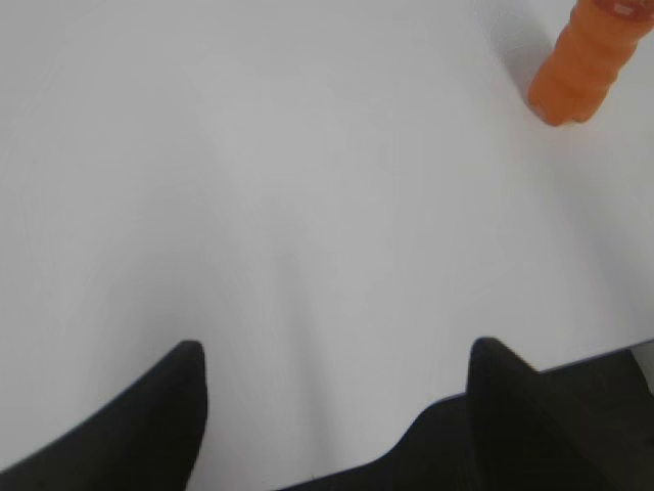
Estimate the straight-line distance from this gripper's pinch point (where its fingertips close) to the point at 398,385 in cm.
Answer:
22.3

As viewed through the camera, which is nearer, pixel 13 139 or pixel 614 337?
pixel 614 337

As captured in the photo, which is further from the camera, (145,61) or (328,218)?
(145,61)

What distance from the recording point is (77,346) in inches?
13.41

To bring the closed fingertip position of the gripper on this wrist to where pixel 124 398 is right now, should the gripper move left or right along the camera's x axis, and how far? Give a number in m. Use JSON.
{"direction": "left", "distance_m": 0.039}

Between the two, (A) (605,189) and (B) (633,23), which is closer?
(B) (633,23)

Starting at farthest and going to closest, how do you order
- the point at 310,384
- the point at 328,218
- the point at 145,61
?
the point at 145,61, the point at 328,218, the point at 310,384

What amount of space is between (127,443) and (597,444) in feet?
0.233

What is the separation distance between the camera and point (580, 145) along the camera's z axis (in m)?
0.427

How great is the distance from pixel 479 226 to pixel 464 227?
1.2 cm

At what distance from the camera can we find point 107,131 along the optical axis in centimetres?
43.3

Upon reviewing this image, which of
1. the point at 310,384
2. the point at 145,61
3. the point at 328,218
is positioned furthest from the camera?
the point at 145,61

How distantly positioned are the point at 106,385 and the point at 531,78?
43.2 centimetres

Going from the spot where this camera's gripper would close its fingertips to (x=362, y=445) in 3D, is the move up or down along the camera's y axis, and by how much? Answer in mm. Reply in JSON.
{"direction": "down", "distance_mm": 97}

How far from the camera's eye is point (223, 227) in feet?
1.266

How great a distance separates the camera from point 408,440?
0.311 meters

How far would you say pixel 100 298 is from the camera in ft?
1.173

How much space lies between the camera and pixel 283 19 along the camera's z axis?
19.90 inches

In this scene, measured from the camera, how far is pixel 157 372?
10.0 centimetres

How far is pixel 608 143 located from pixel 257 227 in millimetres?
303

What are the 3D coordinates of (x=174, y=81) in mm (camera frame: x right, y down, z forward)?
(-140, -135, 462)

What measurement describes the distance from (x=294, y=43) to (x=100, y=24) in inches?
7.63

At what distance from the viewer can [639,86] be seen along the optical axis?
18.20 inches

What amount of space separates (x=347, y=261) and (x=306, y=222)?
4.6 centimetres

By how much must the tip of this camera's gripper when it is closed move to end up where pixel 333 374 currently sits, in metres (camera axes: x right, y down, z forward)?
(0.002, 0.061, 0.211)

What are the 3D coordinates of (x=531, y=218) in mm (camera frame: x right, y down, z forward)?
(158, -8, 391)

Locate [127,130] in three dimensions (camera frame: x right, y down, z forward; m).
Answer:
(-0.171, -0.084, 0.433)
